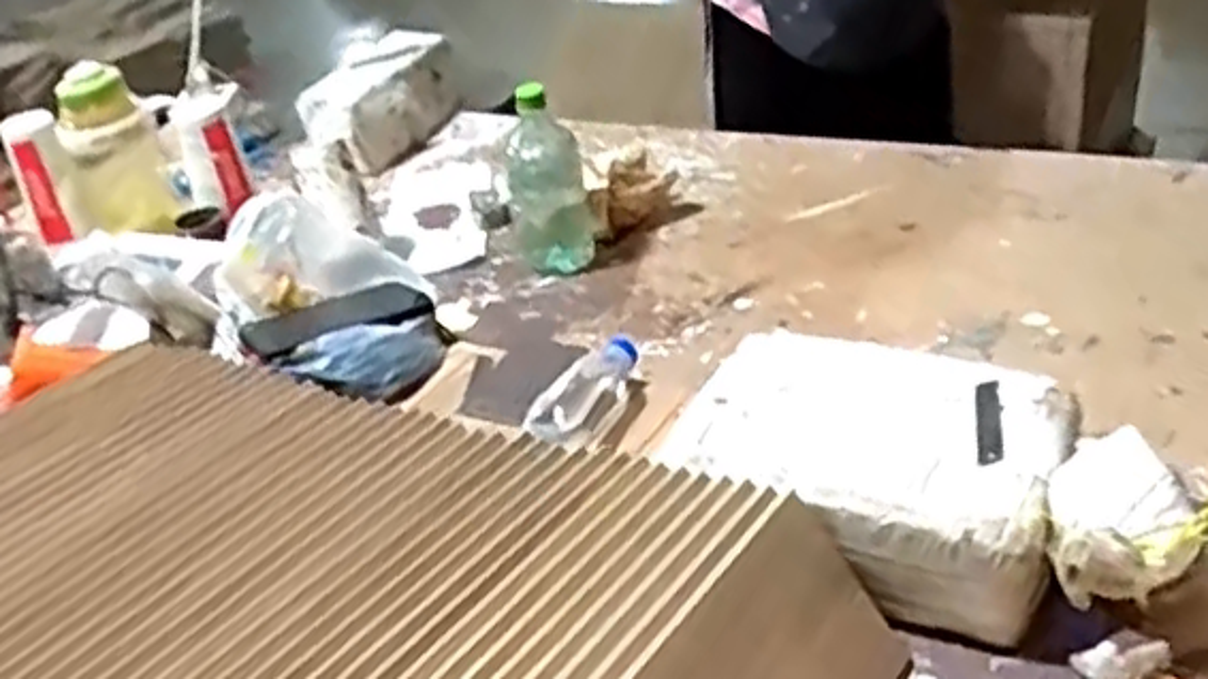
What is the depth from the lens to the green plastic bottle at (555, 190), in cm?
129.8
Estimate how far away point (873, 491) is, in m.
0.830
